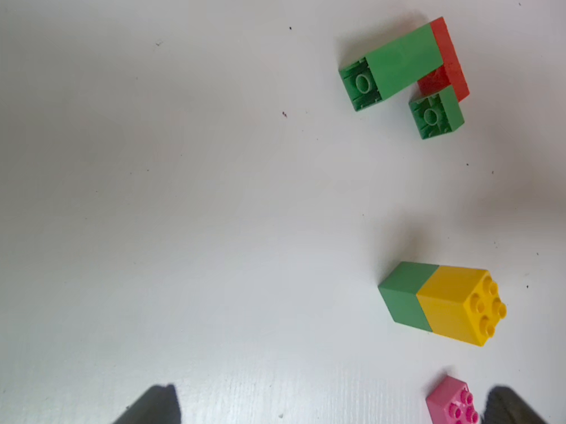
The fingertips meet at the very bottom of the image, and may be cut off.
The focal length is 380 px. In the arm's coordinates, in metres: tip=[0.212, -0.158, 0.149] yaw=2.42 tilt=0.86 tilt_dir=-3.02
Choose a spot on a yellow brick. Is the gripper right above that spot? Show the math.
Yellow brick: pixel (463, 304)
Where the gripper would land: (180, 323)
Offset right in the picture ≈ 0.141 m
Offset up in the picture ≈ 0.005 m
Picture right, in the arm's axes = (cos(yaw), sin(yaw)) = (cos(2.42), sin(2.42)) = (-0.751, 0.661)
Picture up, in the arm's axes = (-sin(yaw), cos(yaw)) = (-0.661, -0.751)
Move = offset right × picture right + offset up × picture up = 0.141 × (-0.751, 0.661) + 0.005 × (-0.661, -0.751) = (-0.109, 0.089) m
Target = tip + move = (0.212, -0.158) + (-0.109, 0.089) = (0.103, -0.069) m
Length of the move = √((-0.109)² + 0.089²) = 0.141 m
Lined up (within 0.02 m)? 0.141 ≥ 0.02, so no
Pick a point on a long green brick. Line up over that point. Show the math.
Long green brick: pixel (391, 67)
Where the gripper would land: (180, 323)
Offset right in the picture ≈ 0.122 m
Offset up in the picture ≈ 0.153 m
Picture right, in the arm's axes = (cos(yaw), sin(yaw)) = (cos(2.42), sin(2.42)) = (-0.751, 0.661)
Picture up, in the arm's axes = (-sin(yaw), cos(yaw)) = (-0.661, -0.751)
Move = offset right × picture right + offset up × picture up = 0.122 × (-0.751, 0.661) + 0.153 × (-0.661, -0.751) = (-0.193, -0.034) m
Target = tip + move = (0.212, -0.158) + (-0.193, -0.034) = (0.019, -0.192) m
Length of the move = √((-0.193)² + (-0.034)²) = 0.196 m
Lined up before moving (within 0.02 m)? 0.196 ≥ 0.02, so no
